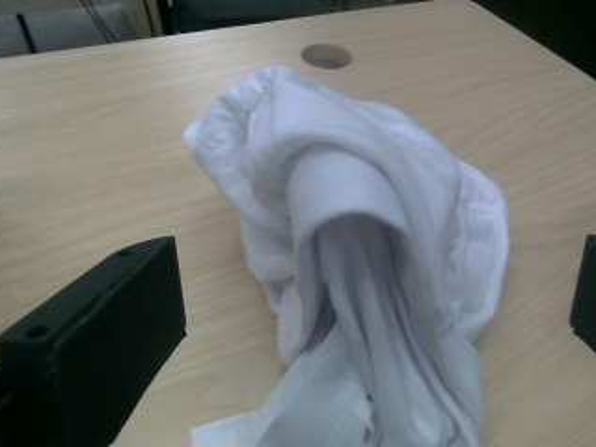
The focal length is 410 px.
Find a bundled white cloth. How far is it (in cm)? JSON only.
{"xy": [347, 246], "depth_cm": 13.7}
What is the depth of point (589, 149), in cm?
34.0
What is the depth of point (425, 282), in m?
0.130
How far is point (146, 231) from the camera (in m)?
0.246
